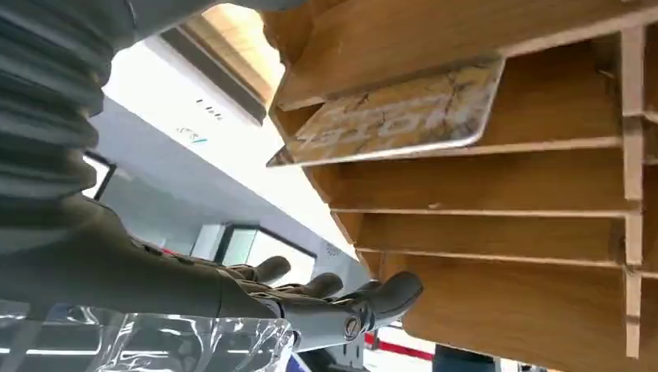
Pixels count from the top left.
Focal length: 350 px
So how far away from us is pixel 295,154 in this picture? Roughly is fine. Tell me briefly.
Approximately 4 in.
Taking depth into account, what's the distance between pixel 176,85 and pixel 360,152? Roughly is fine. Answer in a sentence.
I'd say 8 in.
What depth would a depth sensor at the camera report for pixel 481,40? Roughly is fine. Answer in a sentence.
Its depth is about 3 in.
Depth check: which is nearer the camera, pixel 383,91 or pixel 176,85? Tell me briefly.
Looks like pixel 383,91.
From this vantage point, how far off is pixel 634,278? Roughly is fine. Tell me briefly.
Maybe 4 in.
Which sits in front relative to the camera, pixel 497,171 or pixel 360,152? Tell me briefly.
Pixel 360,152, I think.
Quick check: how far is pixel 481,40 from pixel 634,278? Roughly is fine. Tell me briefly.
About 3 in.
